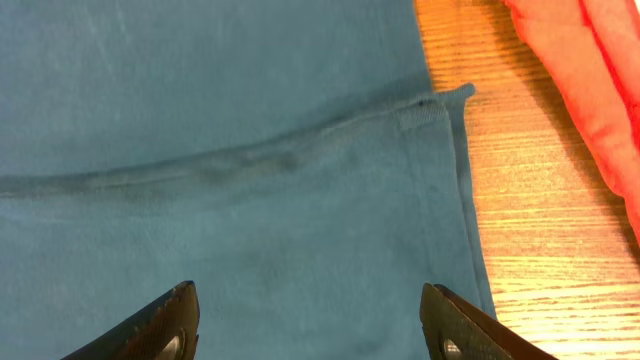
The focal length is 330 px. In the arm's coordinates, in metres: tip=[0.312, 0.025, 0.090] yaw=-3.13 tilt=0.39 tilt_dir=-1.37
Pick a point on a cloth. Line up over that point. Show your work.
Cloth: at (581, 33)
Spot straight below the gripper: (330, 230)
Offset right in the picture: about 0.124 m
Offset up in the picture: about 0.106 m
Picture right, in the arm's axes = (cos(yaw), sin(yaw)) = (cos(-3.13), sin(-3.13)) = (-1.000, -0.012)
Picture up, in the arm's axes = (-sin(yaw), cos(yaw)) = (0.012, -1.000)
Move = offset right * picture right + offset up * picture up = 0.124 * (-1.000, -0.012) + 0.106 * (0.012, -1.000) = (-0.123, -0.107) m
Target = tip + move = (0.312, 0.025) + (-0.123, -0.107) = (0.189, -0.082) m
Length of the move = sqrt((-0.123)^2 + (-0.107)^2) = 0.163 m
Already lined up (within 0.02 m)? 0.163 >= 0.02, so no
